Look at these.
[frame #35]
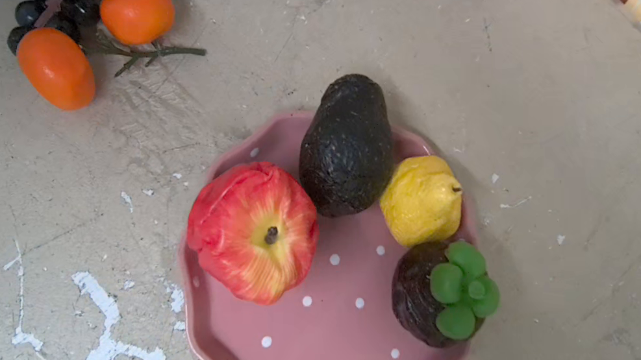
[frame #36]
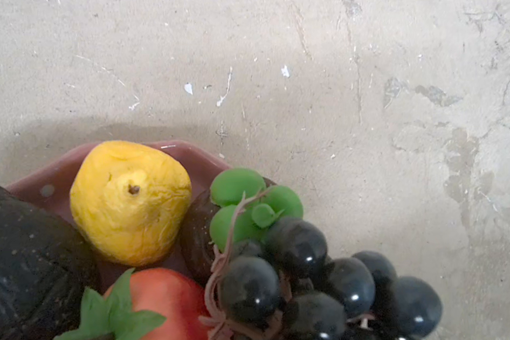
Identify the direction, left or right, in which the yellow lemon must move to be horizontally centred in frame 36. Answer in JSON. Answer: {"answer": "right"}
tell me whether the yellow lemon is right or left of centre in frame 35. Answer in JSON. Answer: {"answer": "right"}
